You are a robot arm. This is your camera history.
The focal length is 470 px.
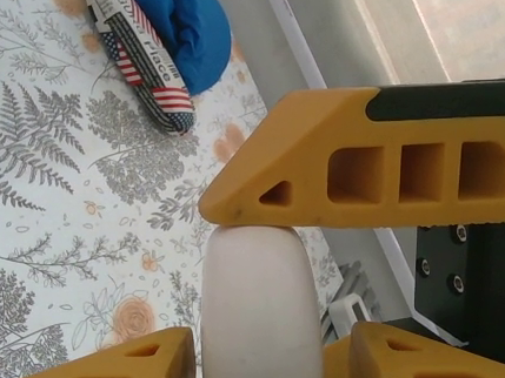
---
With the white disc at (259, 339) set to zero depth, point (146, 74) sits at 35.3 cm.
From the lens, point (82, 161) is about 36.6 cm away.
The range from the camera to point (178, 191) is 45.0 cm.
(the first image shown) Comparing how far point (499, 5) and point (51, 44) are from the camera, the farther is point (499, 5).
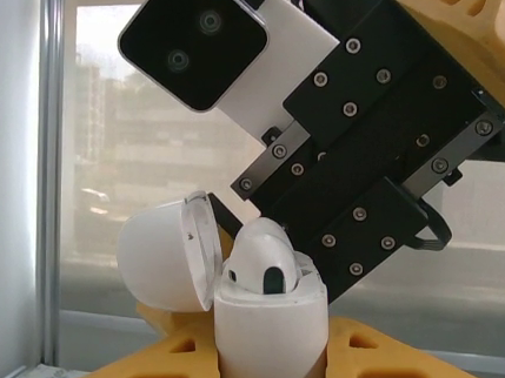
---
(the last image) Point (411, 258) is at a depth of 80.7 cm.
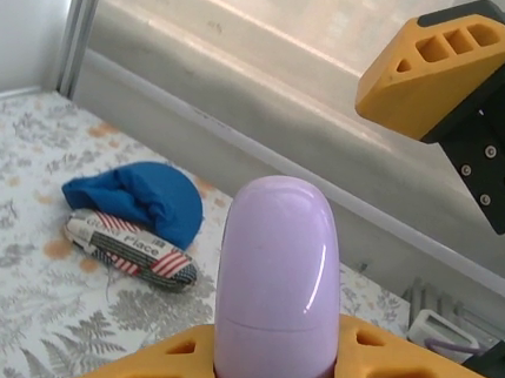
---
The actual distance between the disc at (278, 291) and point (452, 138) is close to 17.4 cm.
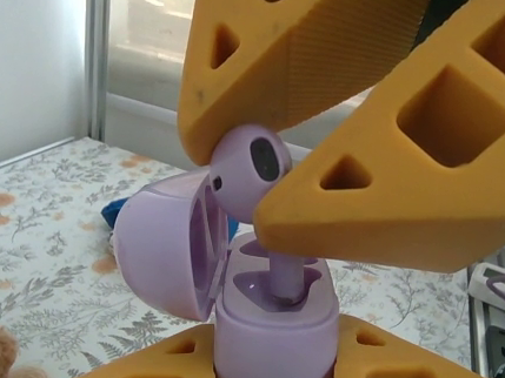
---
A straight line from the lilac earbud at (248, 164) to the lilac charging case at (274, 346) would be 2.7 cm long.
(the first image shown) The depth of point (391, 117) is 7.9 cm.
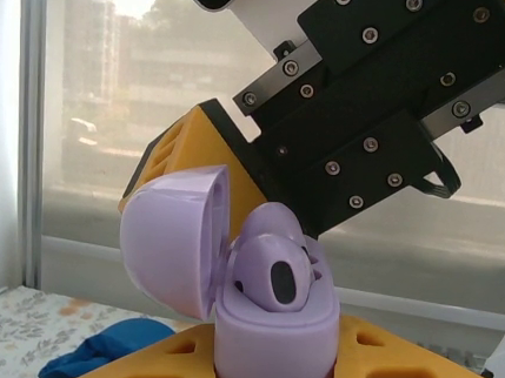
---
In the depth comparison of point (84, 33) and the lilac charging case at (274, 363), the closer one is the lilac charging case at (274, 363).
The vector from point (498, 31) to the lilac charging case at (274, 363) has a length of 12.4 cm.
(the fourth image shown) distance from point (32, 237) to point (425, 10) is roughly 58.2 cm
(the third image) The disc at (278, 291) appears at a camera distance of 6.9 cm.
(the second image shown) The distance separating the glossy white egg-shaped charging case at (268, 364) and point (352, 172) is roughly 10.7 cm.
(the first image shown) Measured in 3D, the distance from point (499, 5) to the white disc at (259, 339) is 69.9 cm.
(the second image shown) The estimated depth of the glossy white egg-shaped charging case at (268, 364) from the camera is 7.5 cm.
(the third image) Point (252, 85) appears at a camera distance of 81.5 cm.
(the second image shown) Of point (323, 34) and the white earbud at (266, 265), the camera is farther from point (323, 34).
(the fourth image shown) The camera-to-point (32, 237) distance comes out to 58.0 cm.
